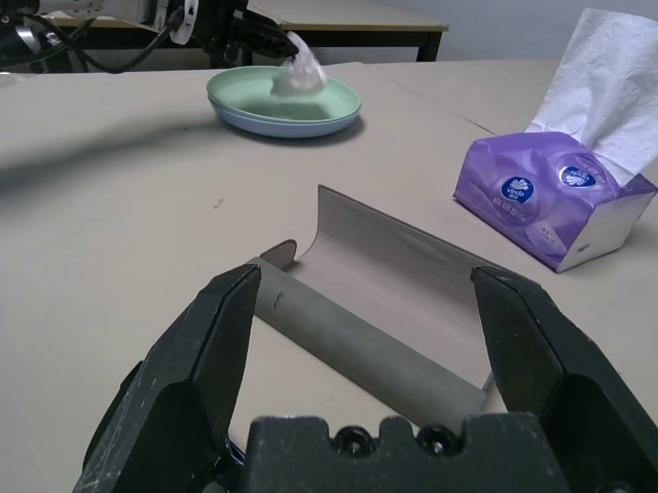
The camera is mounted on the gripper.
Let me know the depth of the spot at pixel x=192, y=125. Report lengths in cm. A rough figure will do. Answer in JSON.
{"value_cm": 47}
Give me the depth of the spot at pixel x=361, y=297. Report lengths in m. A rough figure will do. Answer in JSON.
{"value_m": 0.27}
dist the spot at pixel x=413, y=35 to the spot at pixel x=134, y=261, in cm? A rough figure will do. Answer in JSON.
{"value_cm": 134}
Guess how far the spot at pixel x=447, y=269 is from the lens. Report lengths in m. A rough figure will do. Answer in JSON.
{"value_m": 0.25}
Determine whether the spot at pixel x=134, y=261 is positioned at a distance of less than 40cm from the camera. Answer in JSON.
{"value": true}
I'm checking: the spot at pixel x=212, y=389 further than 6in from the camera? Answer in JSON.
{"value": false}
